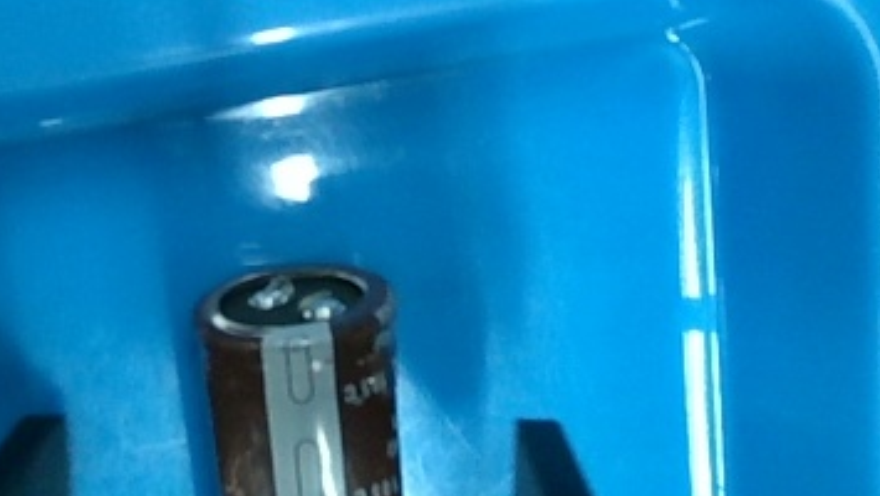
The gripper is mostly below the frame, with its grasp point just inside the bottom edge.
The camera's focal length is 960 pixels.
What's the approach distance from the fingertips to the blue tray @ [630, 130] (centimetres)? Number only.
0.6
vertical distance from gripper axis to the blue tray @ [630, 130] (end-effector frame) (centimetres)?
up 6.1
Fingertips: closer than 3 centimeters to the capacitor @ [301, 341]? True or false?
False
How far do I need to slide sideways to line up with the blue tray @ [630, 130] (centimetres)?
right 5.8
